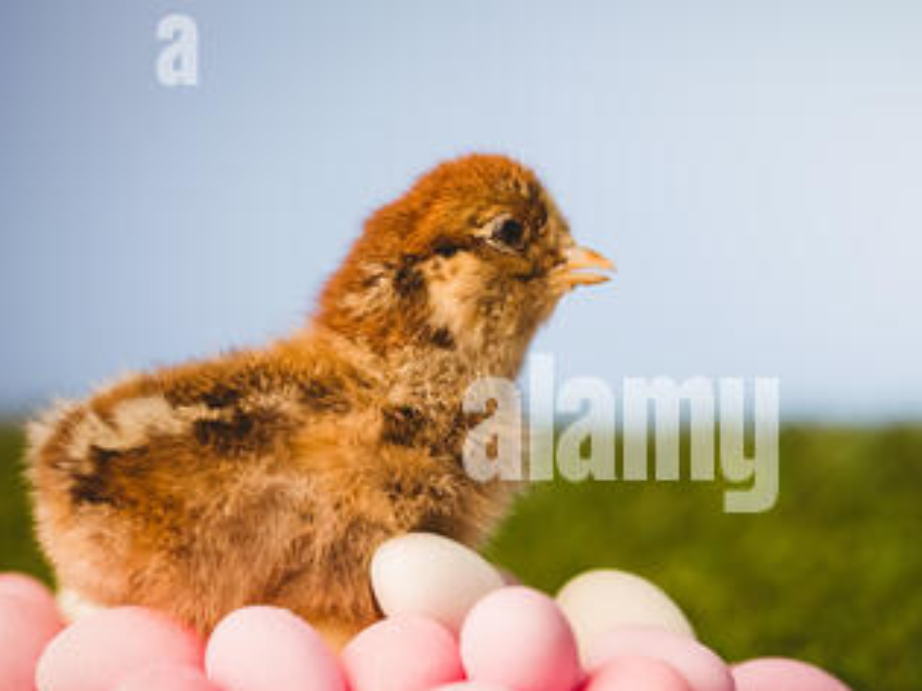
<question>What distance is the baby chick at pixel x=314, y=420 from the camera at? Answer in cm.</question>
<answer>32.0</answer>
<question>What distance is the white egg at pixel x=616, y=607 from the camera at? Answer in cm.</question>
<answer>35.5</answer>
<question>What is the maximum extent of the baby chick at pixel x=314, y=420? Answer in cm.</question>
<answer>10.5</answer>
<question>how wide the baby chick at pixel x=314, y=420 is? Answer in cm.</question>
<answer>4.8</answer>
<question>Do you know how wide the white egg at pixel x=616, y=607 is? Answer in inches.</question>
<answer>0.9</answer>
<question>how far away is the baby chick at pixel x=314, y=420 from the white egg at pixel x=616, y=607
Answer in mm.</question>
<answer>70</answer>
